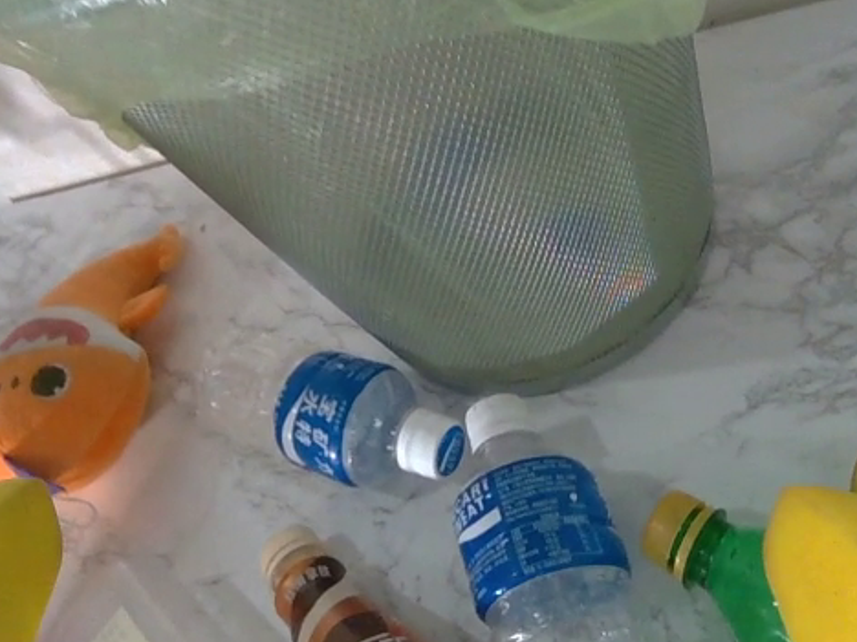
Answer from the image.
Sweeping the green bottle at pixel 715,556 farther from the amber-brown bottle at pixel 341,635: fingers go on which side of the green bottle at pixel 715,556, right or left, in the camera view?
left
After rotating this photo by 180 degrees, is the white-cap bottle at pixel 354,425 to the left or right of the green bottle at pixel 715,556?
right
